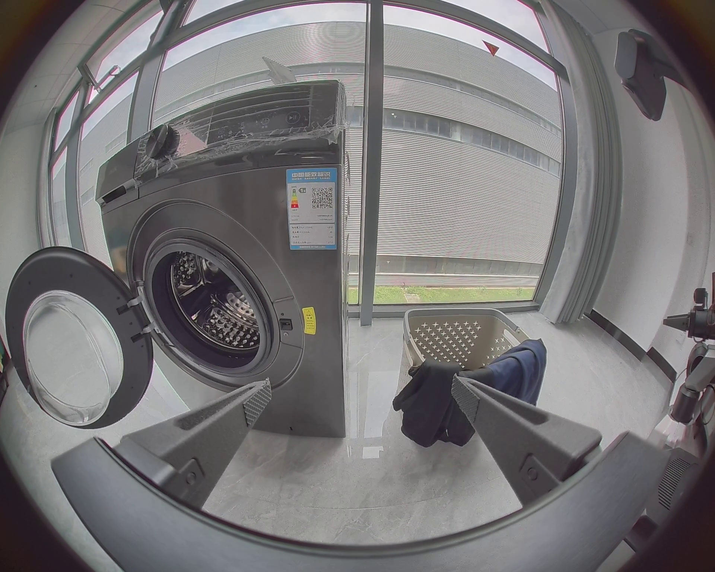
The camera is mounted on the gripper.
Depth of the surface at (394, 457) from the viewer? about 46.6 centimetres
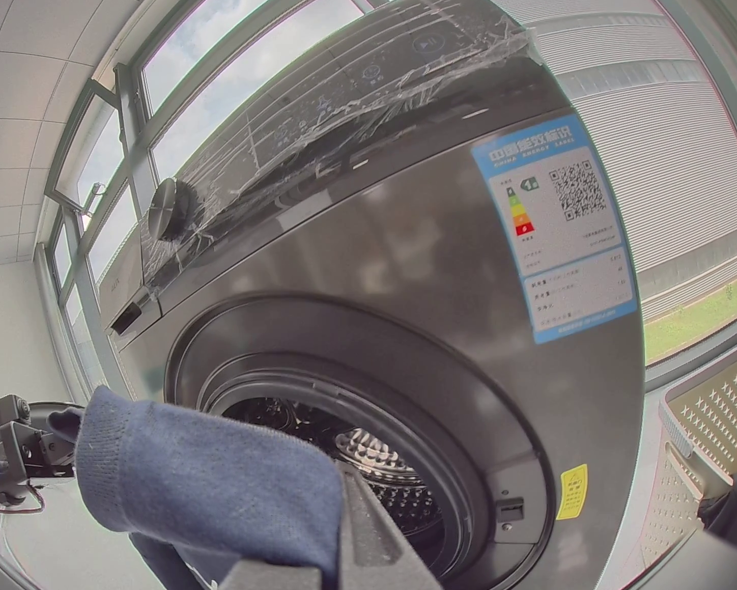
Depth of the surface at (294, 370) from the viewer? about 19.9 centimetres
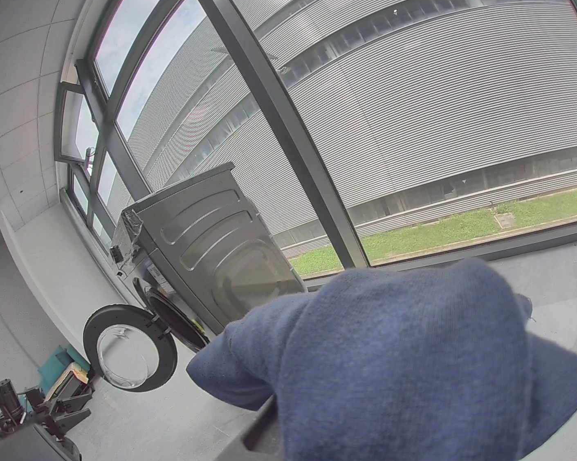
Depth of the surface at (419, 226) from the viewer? about 90.7 centimetres
